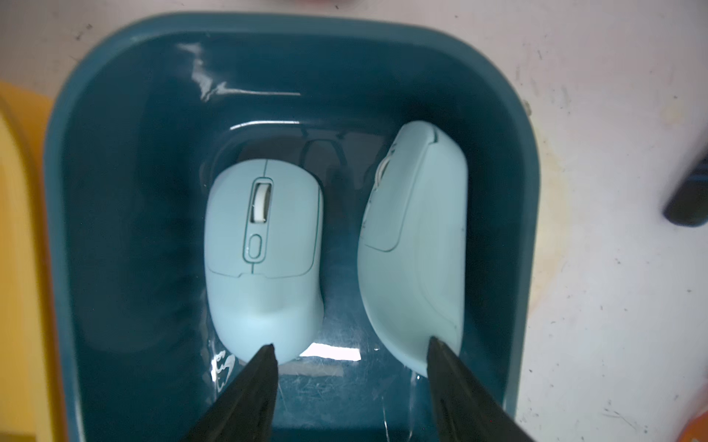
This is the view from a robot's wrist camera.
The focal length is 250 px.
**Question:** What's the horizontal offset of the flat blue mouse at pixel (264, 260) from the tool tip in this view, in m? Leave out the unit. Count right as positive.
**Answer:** -0.039

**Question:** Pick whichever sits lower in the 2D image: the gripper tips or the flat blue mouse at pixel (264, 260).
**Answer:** the gripper tips

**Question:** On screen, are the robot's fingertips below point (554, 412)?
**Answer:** no

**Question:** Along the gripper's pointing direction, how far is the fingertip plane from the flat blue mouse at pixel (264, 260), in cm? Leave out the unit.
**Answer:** 2.9

